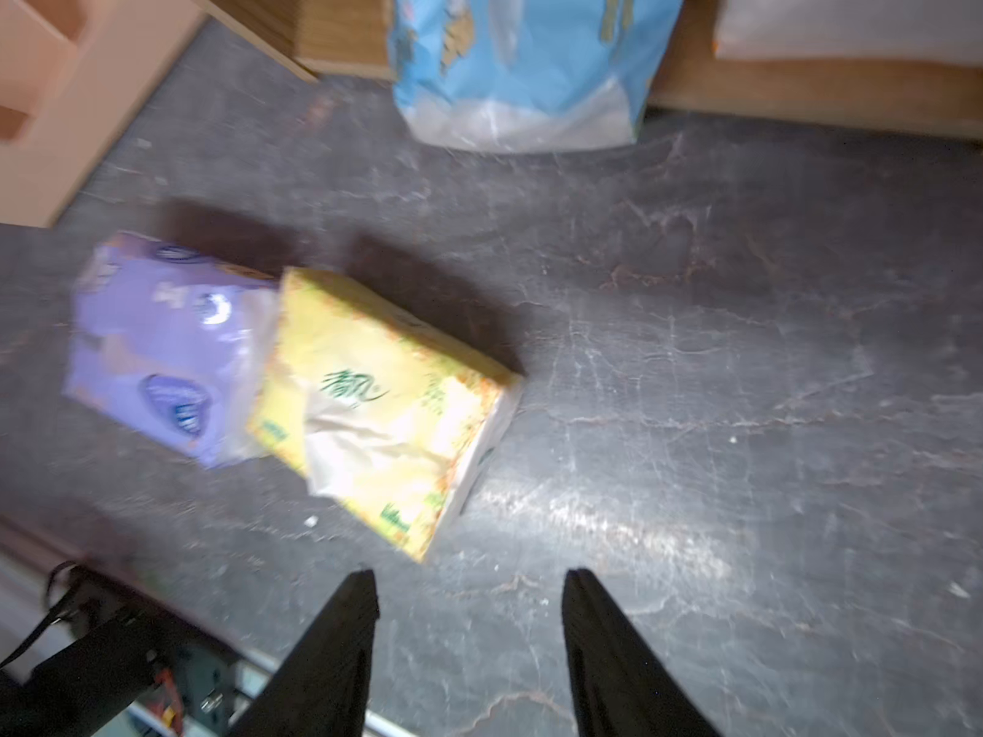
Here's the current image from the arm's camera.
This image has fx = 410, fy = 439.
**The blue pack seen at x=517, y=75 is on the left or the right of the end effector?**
right

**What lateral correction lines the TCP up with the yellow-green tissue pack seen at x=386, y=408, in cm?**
left 3.6 centimeters

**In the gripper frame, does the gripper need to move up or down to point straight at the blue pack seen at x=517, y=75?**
up

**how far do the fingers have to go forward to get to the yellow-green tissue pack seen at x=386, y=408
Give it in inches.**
approximately 3.8 inches

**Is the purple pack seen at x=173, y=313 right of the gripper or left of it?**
left

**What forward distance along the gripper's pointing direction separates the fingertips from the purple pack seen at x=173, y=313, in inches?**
approximately 5.6 inches

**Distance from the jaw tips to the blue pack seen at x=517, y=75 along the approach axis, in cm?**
approximately 10.8 centimeters

